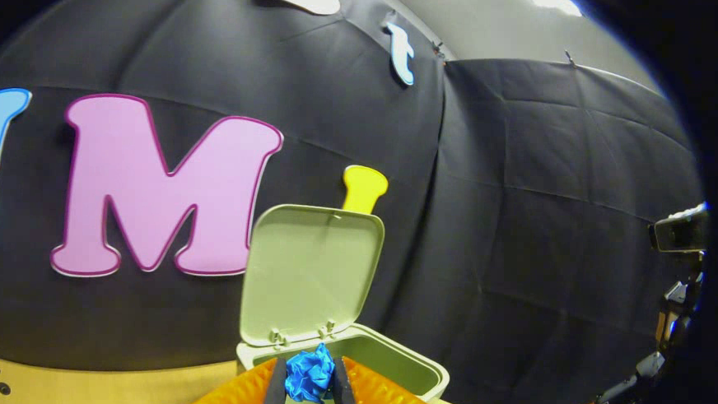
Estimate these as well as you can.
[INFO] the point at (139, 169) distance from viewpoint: 28.8 cm.
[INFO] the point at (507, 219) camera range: 81.9 cm.
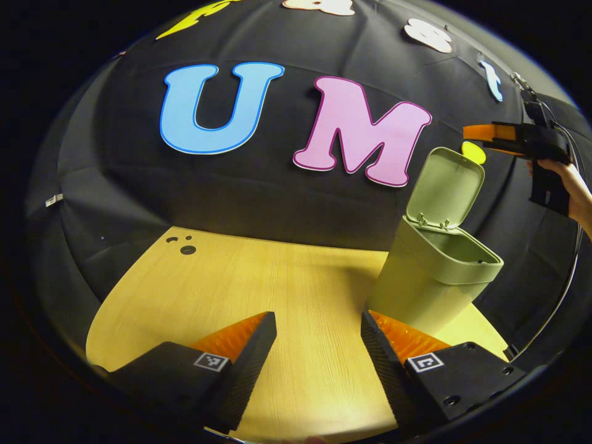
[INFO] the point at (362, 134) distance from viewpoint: 47.6 cm.
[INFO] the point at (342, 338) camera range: 37.1 cm.
